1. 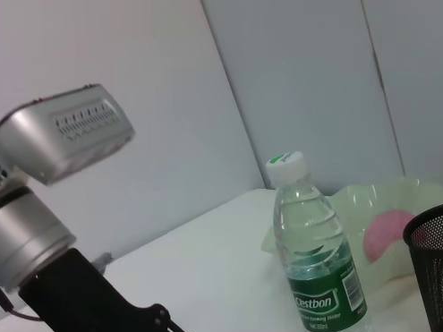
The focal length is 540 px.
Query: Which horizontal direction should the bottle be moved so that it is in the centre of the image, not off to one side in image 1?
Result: left
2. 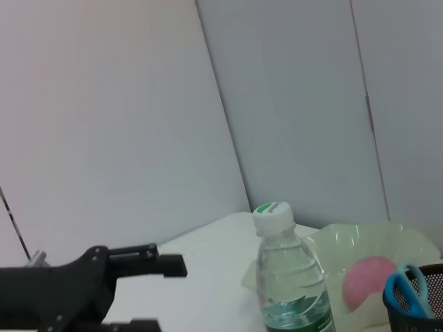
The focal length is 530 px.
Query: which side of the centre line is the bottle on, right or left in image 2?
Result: right
